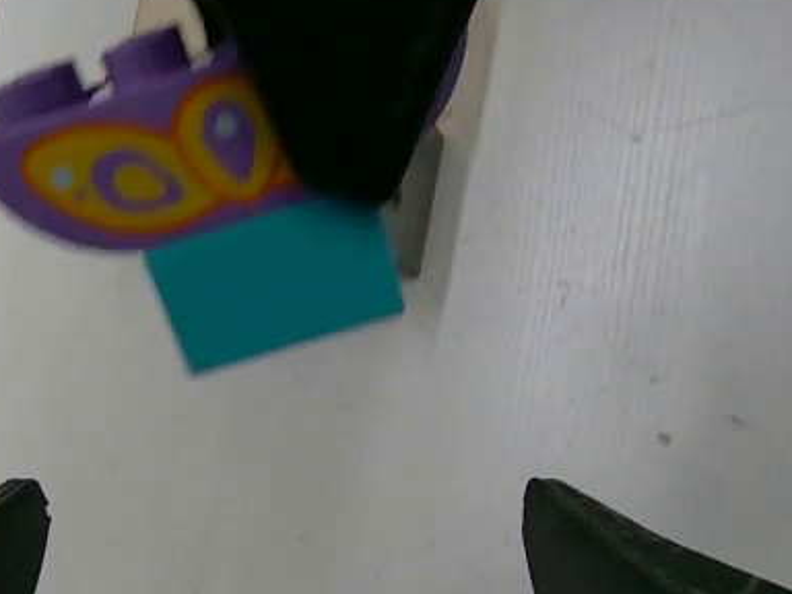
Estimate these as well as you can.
What distance separates the teal brick from the camera, in inches?
4.4in
Tell me how far into the scene the table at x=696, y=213 sits, measured from the camera. (Unit: inches)
13.0in
I need the width of the teal brick. (Unit: inches)
0.7in
Roughly how long would you say the teal brick is, in inches?
1.3in
